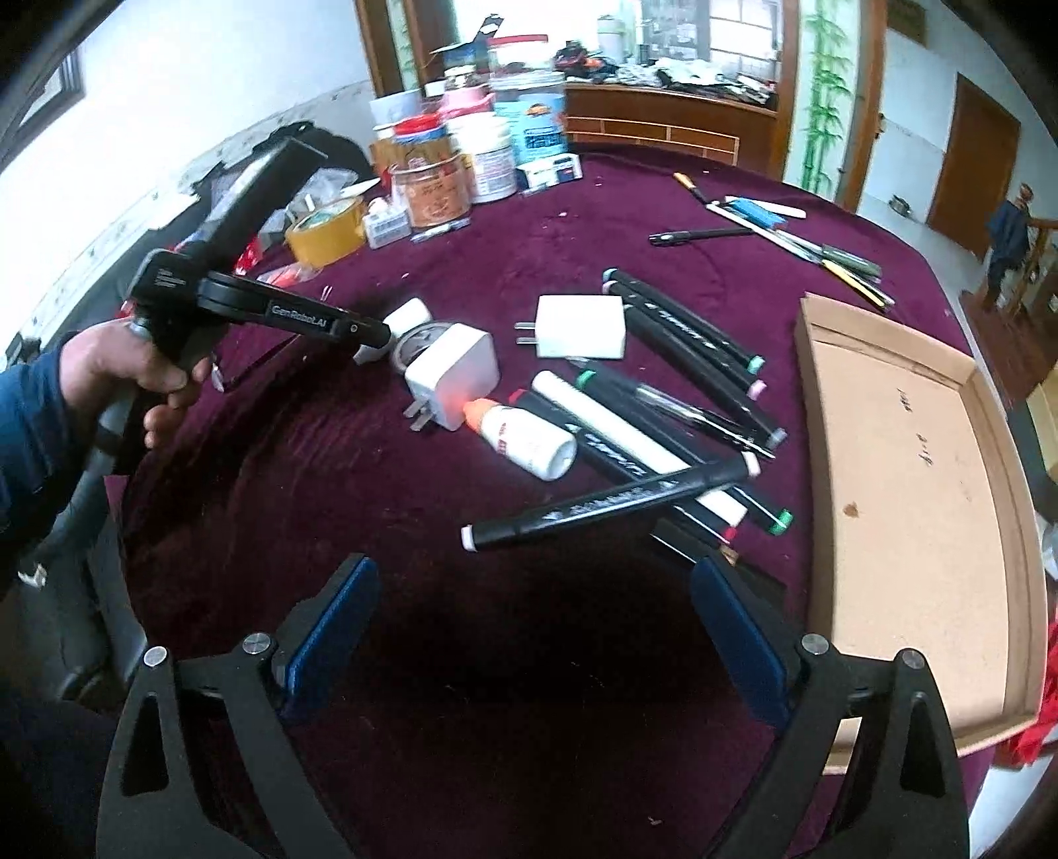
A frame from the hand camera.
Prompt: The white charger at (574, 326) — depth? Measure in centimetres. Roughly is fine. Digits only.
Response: 26

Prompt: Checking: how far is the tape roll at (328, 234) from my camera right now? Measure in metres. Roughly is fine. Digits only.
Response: 0.39

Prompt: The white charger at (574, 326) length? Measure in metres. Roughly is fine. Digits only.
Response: 0.08

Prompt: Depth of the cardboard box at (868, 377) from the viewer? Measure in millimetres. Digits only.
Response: 240

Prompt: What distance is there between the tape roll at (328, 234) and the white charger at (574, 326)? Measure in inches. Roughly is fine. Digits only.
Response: 14

